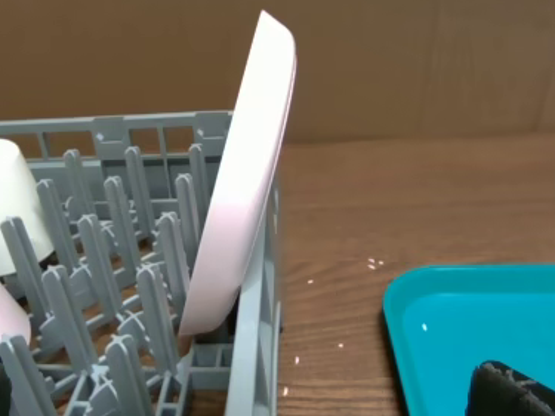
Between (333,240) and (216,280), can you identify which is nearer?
(216,280)

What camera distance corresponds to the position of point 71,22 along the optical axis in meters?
0.539

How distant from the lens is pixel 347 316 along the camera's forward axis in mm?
346

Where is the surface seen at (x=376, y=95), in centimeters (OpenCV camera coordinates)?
(11.8, -13.6, 59.2)

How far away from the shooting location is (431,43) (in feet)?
1.841

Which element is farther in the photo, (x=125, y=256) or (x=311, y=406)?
(x=125, y=256)

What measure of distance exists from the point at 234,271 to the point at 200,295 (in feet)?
0.063

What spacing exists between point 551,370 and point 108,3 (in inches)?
21.07

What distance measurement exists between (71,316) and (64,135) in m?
0.253

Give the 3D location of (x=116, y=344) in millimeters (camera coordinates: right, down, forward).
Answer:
(-65, 55, 188)

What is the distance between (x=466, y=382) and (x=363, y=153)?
342 millimetres

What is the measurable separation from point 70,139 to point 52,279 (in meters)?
0.258

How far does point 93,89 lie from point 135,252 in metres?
0.306

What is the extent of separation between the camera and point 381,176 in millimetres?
531

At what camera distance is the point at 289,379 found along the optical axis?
29.8 centimetres

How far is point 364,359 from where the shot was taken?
0.312 metres

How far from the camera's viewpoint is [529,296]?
35.4 cm

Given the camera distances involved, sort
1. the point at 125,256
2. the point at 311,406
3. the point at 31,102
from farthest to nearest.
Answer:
the point at 31,102 > the point at 125,256 > the point at 311,406

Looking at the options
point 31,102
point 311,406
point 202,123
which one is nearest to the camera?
point 311,406

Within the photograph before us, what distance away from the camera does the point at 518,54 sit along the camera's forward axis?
22.48 inches

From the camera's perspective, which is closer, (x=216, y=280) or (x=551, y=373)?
(x=216, y=280)

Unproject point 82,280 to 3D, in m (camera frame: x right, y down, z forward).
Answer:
(-0.137, 0.051, 0.327)

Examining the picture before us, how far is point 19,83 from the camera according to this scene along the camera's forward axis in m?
0.575
